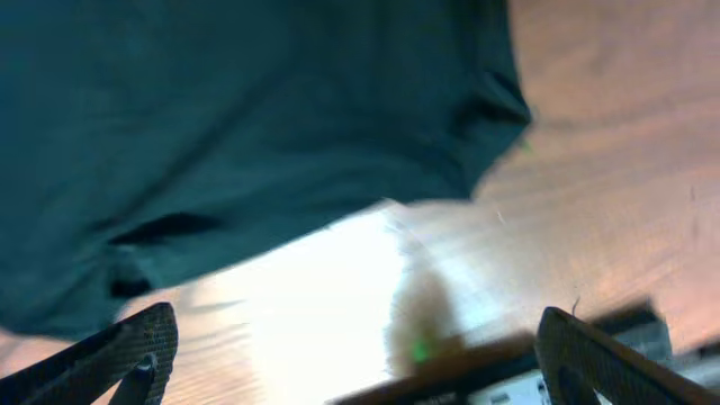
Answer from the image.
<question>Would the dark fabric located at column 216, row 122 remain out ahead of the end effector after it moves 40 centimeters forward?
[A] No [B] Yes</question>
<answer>[A] No</answer>
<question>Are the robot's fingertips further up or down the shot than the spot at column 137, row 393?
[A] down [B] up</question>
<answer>[B] up</answer>
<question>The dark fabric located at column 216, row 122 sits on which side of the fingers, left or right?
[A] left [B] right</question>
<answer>[A] left</answer>
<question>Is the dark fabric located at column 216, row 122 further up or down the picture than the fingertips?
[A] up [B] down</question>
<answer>[A] up</answer>
